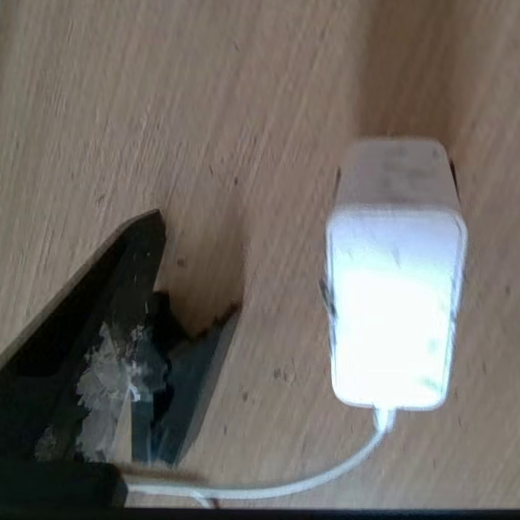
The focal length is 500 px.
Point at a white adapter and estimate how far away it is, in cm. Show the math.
Position in the image: (397, 228)
Edges: (327, 274), (462, 274)
Size in the image = 462 - 327 = 135 px
Physical size ≈ 2.9 cm
Distance = focal length * physical size / size in the image = 500 * 2.9 / 135 = 10.7 cm
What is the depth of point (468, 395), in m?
0.174
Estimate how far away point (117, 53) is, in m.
0.174
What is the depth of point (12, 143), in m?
0.184
